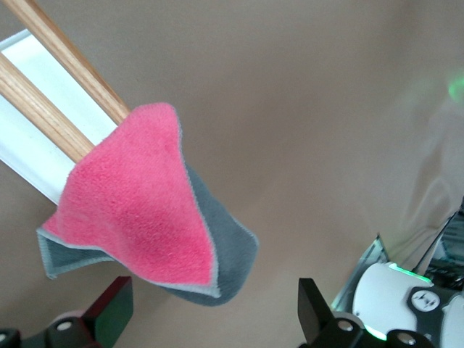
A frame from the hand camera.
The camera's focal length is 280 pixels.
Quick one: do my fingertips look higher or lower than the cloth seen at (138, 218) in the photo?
Lower.
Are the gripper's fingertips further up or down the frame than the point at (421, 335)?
Up.
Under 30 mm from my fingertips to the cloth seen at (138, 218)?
Nope.
